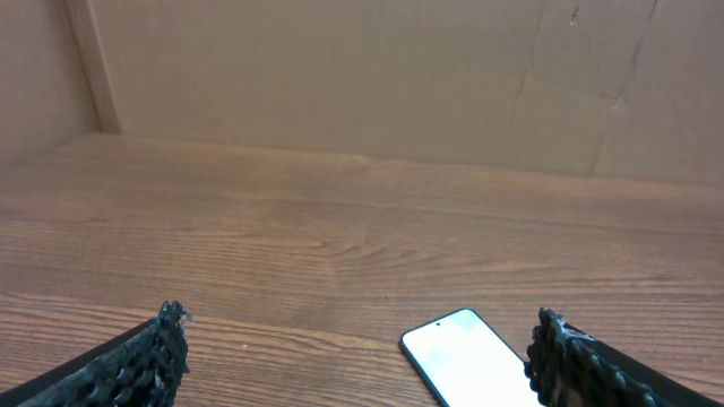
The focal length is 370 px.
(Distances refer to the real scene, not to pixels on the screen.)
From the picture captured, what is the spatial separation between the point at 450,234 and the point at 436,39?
292 mm

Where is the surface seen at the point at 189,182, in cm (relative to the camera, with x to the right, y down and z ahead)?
(-24.2, -3.0, 51.2)

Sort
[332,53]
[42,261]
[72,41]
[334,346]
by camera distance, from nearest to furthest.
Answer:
1. [334,346]
2. [42,261]
3. [332,53]
4. [72,41]

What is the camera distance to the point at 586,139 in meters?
0.58

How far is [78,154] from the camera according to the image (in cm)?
57.6

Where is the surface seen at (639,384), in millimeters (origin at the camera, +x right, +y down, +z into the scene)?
(46, 30, 61)

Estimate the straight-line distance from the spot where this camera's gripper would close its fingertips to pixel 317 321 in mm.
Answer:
228

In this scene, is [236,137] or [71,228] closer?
[71,228]

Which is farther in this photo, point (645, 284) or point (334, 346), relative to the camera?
point (645, 284)

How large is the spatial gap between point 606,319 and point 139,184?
0.57 meters

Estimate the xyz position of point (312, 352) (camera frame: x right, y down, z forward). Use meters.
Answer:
(-0.039, 0.115, 0.284)

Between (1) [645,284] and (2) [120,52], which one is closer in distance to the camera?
(1) [645,284]

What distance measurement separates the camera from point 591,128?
568mm

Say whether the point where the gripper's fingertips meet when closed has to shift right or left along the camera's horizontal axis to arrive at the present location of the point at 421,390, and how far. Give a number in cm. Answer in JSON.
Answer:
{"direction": "right", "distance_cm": 4.3}

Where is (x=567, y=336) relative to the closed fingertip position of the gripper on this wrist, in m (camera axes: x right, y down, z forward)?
(0.046, -0.004, -0.015)

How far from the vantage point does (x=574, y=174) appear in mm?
595

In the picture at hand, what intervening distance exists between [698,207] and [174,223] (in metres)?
0.70

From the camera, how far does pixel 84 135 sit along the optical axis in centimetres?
64.6

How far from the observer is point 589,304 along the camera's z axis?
342 millimetres

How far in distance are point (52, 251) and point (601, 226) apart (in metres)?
0.63

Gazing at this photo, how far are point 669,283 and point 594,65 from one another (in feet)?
1.05

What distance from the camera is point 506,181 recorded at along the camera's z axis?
0.56 m

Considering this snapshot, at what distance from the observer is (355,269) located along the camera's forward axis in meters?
0.37

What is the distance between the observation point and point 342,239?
41.4cm

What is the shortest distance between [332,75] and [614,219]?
0.45m

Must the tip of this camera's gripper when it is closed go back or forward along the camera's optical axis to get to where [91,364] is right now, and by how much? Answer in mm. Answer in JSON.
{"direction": "back", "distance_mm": 30}

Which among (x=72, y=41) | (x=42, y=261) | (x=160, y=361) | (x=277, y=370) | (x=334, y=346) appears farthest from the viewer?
(x=72, y=41)
